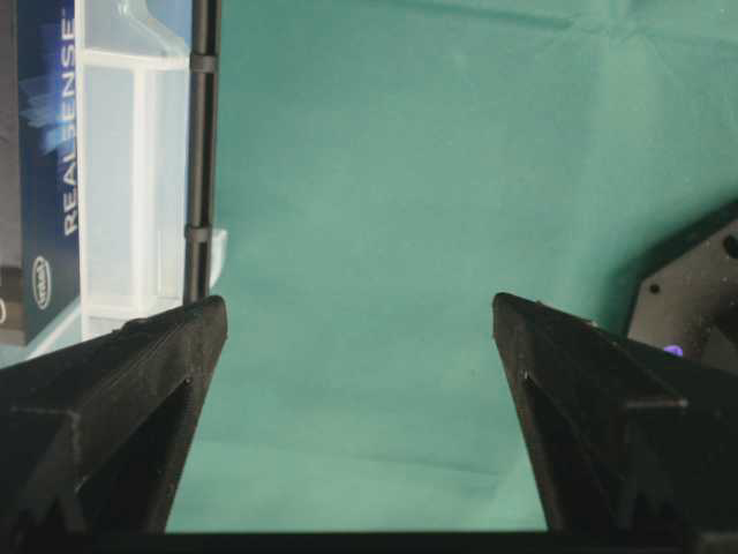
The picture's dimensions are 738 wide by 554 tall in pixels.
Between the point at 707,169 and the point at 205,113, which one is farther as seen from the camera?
the point at 707,169

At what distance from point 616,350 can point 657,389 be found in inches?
0.63

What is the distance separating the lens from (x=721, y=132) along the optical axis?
0.349 metres

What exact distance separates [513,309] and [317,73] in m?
0.233

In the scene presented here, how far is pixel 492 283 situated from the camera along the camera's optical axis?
1.254ft

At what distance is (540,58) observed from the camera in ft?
1.118

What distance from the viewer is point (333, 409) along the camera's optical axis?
412 mm

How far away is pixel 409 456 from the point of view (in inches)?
16.58

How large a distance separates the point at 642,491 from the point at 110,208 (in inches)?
6.31

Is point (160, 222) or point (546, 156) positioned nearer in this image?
point (160, 222)

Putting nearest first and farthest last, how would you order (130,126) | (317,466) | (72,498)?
(72,498)
(130,126)
(317,466)

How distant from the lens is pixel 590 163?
0.358 metres

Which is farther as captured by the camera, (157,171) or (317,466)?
(317,466)

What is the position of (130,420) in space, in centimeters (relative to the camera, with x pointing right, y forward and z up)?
(-3.5, 11.2, -2.0)

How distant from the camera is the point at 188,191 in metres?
0.266

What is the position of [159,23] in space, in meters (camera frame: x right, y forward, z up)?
(-0.055, 0.202, 0.071)

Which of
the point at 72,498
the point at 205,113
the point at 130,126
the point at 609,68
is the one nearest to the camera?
the point at 72,498

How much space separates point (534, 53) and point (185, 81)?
7.53 inches

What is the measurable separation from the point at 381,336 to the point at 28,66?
0.215 metres

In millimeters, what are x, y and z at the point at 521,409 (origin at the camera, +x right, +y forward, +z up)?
(30, 144, -23)

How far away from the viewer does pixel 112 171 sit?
0.665 ft

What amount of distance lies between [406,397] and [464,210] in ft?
0.355

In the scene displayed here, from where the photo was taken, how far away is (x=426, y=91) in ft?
1.143
